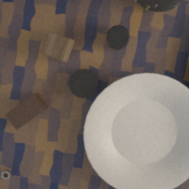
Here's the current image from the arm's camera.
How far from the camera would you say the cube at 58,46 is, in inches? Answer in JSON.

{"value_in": 11.0}

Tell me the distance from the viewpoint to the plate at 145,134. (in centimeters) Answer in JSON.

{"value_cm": 30.9}

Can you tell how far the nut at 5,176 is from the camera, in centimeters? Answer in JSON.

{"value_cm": 32.5}

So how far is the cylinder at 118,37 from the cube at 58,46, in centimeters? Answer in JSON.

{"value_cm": 6.5}

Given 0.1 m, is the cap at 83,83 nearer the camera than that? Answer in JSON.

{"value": false}

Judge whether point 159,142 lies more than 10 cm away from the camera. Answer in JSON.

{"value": true}

